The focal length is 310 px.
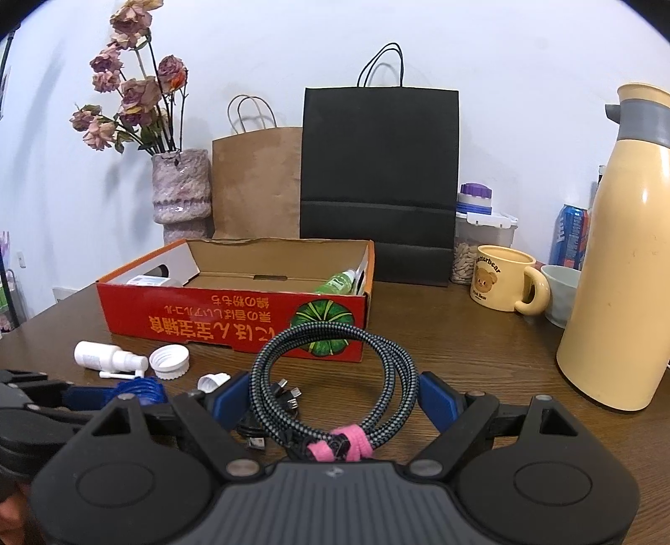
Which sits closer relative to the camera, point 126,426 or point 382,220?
point 126,426

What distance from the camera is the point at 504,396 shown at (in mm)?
241

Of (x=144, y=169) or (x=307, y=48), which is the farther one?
(x=144, y=169)

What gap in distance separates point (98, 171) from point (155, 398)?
89.2cm

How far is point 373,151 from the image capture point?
44.3 cm

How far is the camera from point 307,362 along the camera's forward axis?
0.967 feet

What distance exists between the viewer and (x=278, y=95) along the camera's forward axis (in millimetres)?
525

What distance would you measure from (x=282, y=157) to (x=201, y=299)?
35.6cm

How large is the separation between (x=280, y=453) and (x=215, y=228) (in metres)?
0.546

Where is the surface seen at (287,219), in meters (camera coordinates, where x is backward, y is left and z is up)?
(-0.550, 0.091, 0.153)

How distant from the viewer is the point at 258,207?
0.553 metres

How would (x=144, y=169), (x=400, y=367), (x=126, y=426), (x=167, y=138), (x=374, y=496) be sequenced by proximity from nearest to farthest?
(x=374, y=496) < (x=126, y=426) < (x=400, y=367) < (x=167, y=138) < (x=144, y=169)

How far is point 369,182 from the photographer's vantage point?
0.462 meters

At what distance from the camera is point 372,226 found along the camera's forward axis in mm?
485

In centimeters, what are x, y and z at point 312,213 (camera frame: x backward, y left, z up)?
(-49.8, 4.0, 14.7)

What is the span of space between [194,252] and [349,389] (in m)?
0.398

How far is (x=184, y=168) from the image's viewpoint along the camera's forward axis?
0.515 metres

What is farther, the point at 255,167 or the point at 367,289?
the point at 255,167

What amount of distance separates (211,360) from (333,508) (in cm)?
27.6

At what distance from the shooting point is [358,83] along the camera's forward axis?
1.599 feet

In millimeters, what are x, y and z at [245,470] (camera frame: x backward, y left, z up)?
(-55, 19, -34)

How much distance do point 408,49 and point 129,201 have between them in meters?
0.784

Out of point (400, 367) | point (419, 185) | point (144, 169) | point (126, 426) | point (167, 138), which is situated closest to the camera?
point (126, 426)
